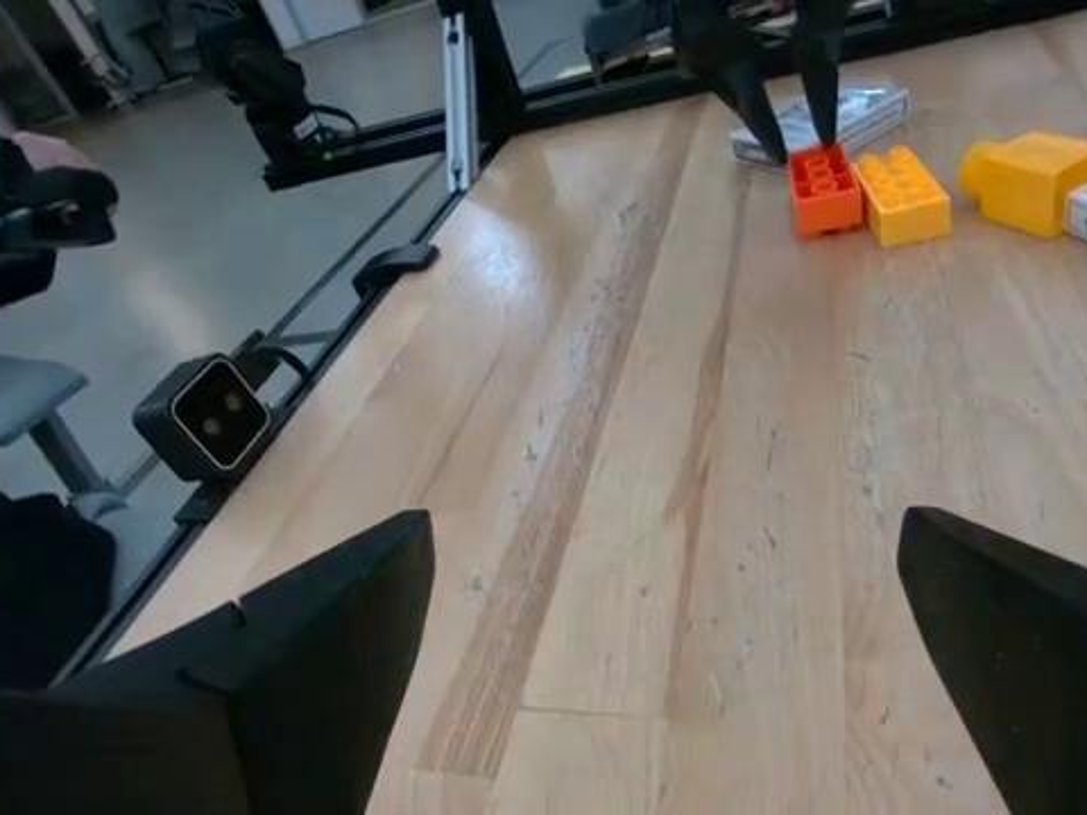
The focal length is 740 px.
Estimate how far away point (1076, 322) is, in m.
0.279
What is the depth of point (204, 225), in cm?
348.6
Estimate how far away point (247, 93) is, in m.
0.695
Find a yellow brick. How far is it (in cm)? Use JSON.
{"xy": [911, 216], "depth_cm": 34.5}
